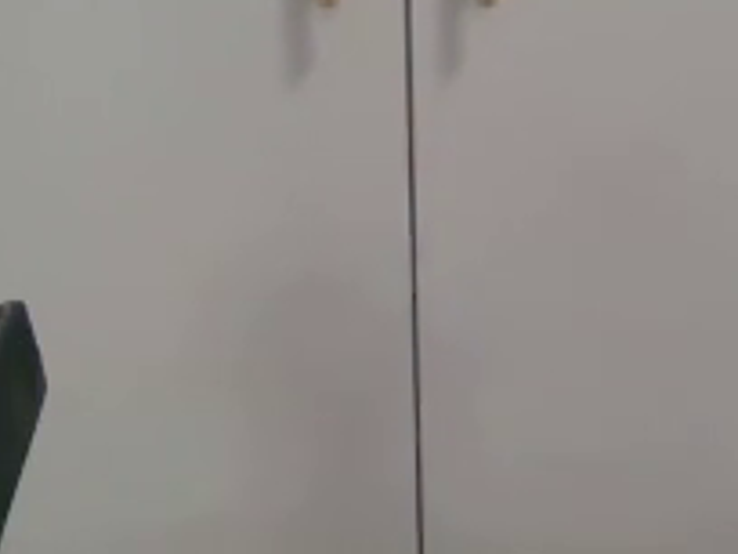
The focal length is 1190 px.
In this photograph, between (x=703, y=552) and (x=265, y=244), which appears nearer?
(x=265, y=244)

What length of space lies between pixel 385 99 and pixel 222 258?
0.463 feet

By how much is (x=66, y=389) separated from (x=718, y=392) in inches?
16.77

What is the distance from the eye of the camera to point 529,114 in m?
0.67

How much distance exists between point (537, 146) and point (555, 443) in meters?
0.22

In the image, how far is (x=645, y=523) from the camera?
0.82 m

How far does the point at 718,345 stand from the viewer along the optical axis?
0.74m

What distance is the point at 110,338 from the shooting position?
2.452 feet

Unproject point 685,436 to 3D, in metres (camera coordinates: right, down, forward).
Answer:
(0.212, 0.108, 0.783)

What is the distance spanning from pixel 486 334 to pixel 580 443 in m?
0.11

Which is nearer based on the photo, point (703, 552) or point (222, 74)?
point (222, 74)

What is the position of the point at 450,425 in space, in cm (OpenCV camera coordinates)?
(5.3, 10.0, 78.2)

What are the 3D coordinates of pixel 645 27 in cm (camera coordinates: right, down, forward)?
(14.7, -13.2, 64.0)

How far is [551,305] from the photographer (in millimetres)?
733

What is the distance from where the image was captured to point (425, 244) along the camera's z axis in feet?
2.34

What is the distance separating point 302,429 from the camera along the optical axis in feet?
2.57

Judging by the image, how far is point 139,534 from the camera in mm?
834

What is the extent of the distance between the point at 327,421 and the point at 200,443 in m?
0.09

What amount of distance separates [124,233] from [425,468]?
0.26 m

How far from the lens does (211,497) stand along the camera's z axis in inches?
32.20

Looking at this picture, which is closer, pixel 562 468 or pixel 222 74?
pixel 222 74
